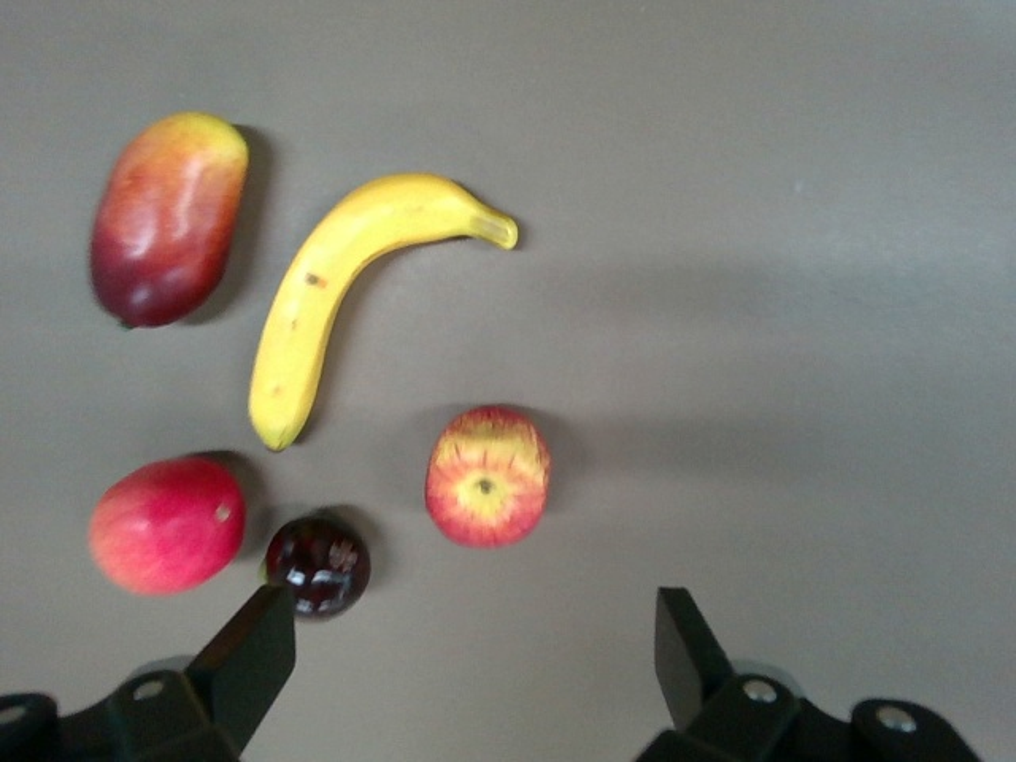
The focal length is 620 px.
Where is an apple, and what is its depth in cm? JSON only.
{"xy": [488, 473], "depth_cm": 31.2}
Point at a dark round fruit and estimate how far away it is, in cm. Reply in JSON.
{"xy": [315, 565], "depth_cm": 34.0}
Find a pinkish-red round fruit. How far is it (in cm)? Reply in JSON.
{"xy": [167, 521], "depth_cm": 32.5}
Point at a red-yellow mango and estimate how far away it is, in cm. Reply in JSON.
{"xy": [167, 215], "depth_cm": 30.6}
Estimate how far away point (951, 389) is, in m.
0.36
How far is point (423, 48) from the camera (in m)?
0.34
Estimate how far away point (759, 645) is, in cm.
39.1
